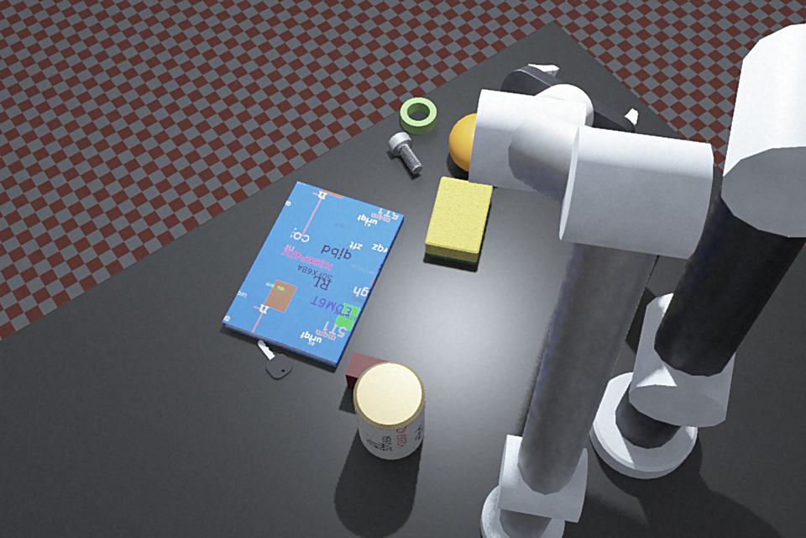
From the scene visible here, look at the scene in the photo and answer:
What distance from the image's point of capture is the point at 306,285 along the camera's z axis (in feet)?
3.520

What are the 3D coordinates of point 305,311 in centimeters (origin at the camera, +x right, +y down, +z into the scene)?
(-11.7, 5.1, 105.6)

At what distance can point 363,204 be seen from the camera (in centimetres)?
112.8

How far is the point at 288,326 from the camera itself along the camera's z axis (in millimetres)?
1046

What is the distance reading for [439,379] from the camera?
1.026 metres

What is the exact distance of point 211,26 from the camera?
7.770 ft

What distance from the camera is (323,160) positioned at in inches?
46.47

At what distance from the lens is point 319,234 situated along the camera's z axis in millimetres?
1107

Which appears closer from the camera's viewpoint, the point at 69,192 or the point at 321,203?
the point at 321,203

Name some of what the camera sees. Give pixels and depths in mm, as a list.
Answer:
- key (276, 362): 1036 mm

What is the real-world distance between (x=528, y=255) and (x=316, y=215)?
0.893 ft

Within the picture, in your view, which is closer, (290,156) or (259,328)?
(259,328)

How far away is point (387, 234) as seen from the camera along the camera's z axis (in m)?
1.106

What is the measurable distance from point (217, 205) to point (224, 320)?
1.084 m

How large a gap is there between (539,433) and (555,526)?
0.269 meters

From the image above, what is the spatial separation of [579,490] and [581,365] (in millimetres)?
202

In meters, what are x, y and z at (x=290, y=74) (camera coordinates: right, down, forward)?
(-0.290, -0.503, 2.283)

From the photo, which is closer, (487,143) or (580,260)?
(580,260)
